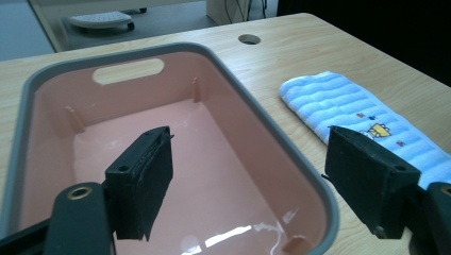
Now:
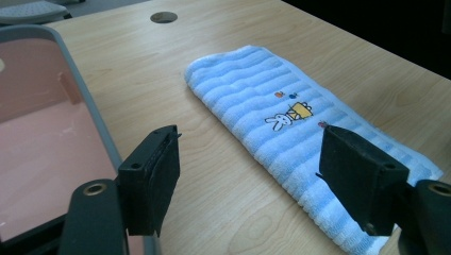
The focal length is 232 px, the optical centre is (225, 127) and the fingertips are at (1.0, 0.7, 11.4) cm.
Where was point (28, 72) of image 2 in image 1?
[175, 74]
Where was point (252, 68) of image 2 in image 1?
[335, 91]
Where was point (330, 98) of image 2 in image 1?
[404, 123]
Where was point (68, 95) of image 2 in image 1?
[194, 95]
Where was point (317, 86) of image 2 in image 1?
[392, 112]
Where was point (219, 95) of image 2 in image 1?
[313, 109]
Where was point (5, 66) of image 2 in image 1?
[164, 68]
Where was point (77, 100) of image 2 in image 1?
[197, 99]
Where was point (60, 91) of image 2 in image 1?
[188, 91]
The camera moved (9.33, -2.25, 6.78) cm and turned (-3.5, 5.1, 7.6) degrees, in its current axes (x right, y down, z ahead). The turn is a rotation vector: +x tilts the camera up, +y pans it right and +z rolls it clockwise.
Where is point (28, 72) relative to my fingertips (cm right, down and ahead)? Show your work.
In image 1: (175, 74)
Lens distortion: small
Without the rotation = (175, 74) rotated by (3.5, -5.1, -7.6) degrees = (144, 66)
Disparity in x = 144 − 28 = 116 px
Pixels from centre = 144 − 225 = -81 px
Depth = (focal length × move right − pixels from centre × move ahead) ÷ disparity = (232 × 9.33 − (-81) × 6.78) ÷ 116 = (2164.56 − (-549.18)) ÷ 116 = 2713.74 ÷ 116 = 23.4 cm
Right of the camera ≈ -20.2 cm
Down from the camera ≈ -5.6 cm
Offset = (right, down, depth) − fingertips = (-20.2, -5.6, 23.4) − (1.0, 0.7, 11.4) = (-21.2, -6.3, 12.0) cm
Between the fingers? no
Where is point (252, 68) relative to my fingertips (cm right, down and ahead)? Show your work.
In image 1: (335, 91)
Lens distortion: small
Without the rotation = (335, 91) rotated by (3.5, -5.1, -7.6) degrees = (306, 65)
Disparity in x = 306 − 252 = 54 px
Pixels from centre = 306 − 225 = 81 px
Depth = (focal length × move right − pixels from centre × move ahead) ÷ disparity = (232 × 9.33 − 81 × 6.78) ÷ 54 = (2164.56 − 549.18) ÷ 54 = 1615.38 ÷ 54 = 29.9 cm
Right of the camera = (x − centre x) × depth ÷ focal length = (252 − 225) × 29.9 ÷ 232 = 3.5 cm
Down from the camera = (y − centre y) × depth ÷ focal length = (68 − 127) × 29.9 ÷ 232 = -7.6 cm
Offset = (right, down, depth) − fingertips = (3.5, -7.6, 29.9) − (1.0, 0.7, 11.4) = (2.5, -8.3, 18.5) cm
Between the fingers? no
